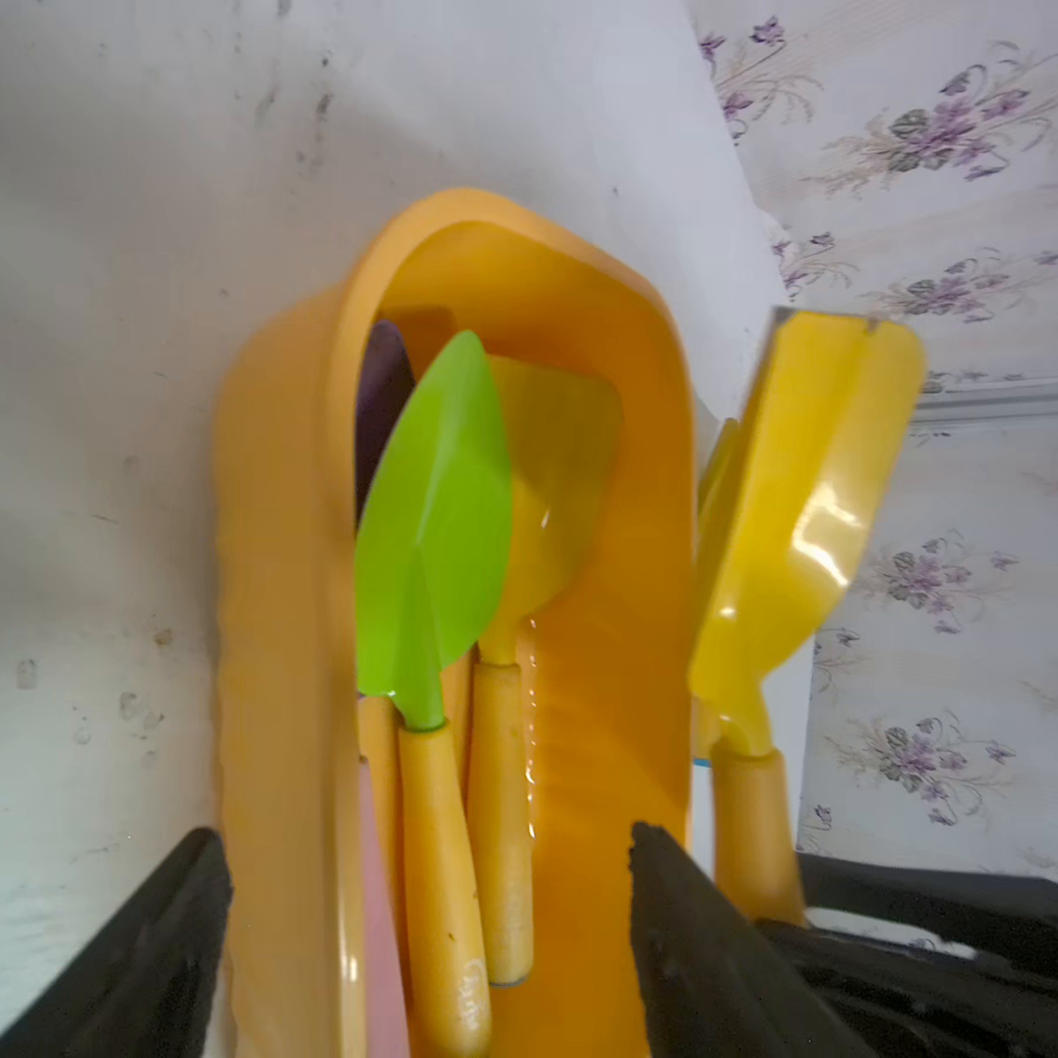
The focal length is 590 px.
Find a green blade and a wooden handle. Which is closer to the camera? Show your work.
Green blade: pixel (436, 512), depth ~ 16.5 cm
Wooden handle: pixel (501, 843), depth ~ 21.2 cm
Depths: 16.5 < 21.2
Closer: green blade
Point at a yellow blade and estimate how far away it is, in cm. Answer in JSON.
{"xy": [783, 523], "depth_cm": 14.8}
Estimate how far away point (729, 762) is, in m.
0.156
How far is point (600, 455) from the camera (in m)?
0.225
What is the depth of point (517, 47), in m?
0.237
